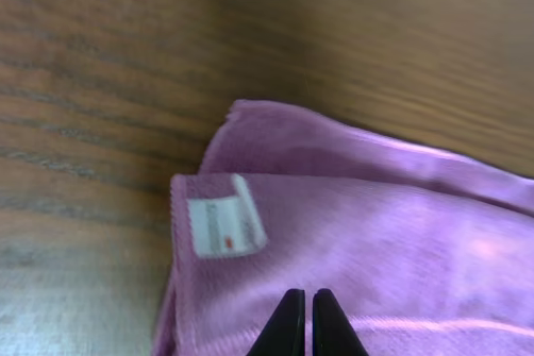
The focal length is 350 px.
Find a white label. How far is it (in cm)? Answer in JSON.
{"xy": [227, 227], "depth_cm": 13.6}
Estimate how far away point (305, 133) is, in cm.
16.1
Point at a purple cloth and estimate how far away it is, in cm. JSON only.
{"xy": [468, 265], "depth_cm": 19.1}
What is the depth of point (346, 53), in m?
0.177
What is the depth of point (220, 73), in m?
0.150
